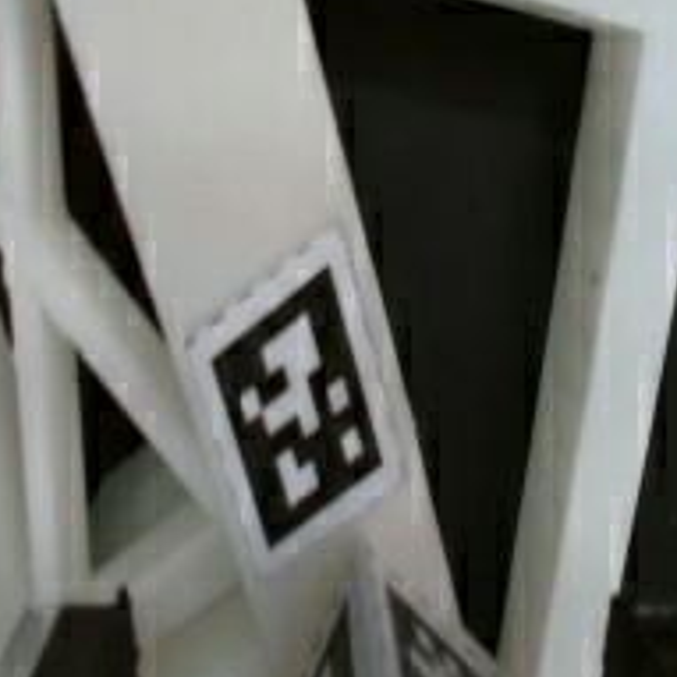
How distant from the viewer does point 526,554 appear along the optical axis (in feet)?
0.628

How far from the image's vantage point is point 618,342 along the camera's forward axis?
0.516ft

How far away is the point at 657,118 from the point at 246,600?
0.413ft

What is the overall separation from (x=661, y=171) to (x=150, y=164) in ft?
0.435

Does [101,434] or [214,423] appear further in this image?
[101,434]

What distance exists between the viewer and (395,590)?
82 millimetres

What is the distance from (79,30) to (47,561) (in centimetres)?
5.4

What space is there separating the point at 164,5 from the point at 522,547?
0.527 feet

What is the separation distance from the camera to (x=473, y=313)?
7.32 inches

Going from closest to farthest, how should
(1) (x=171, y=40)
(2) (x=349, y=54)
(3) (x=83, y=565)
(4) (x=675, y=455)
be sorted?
(1) (x=171, y=40) < (3) (x=83, y=565) < (2) (x=349, y=54) < (4) (x=675, y=455)

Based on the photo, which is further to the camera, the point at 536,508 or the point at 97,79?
the point at 536,508

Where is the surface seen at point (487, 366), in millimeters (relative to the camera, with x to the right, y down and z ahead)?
(50, 5, 189)

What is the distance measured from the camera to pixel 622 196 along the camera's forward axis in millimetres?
151

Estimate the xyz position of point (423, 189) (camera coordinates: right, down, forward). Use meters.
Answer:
(0.027, -0.027, 0.179)

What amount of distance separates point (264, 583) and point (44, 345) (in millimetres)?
43

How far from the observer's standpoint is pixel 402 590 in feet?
0.273

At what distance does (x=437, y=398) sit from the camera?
0.190m

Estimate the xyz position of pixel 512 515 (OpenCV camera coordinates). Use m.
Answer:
(0.061, 0.035, 0.198)

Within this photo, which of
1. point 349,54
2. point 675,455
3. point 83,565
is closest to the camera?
point 83,565

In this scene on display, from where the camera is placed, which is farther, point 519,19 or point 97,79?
point 519,19

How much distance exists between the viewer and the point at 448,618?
0.090 m

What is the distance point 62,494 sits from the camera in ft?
0.328
